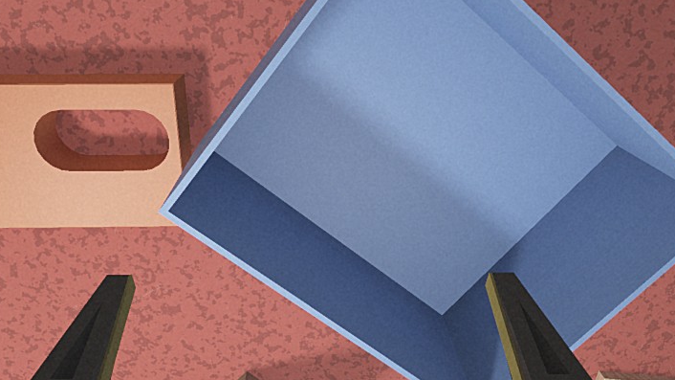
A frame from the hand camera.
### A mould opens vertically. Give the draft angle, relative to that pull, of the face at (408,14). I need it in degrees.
about 90°

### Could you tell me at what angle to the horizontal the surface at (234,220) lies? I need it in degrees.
about 90°

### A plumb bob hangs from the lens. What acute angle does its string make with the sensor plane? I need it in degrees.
about 69°

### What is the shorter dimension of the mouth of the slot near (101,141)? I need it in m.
about 0.035m

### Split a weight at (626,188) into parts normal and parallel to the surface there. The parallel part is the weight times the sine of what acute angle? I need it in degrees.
about 90°

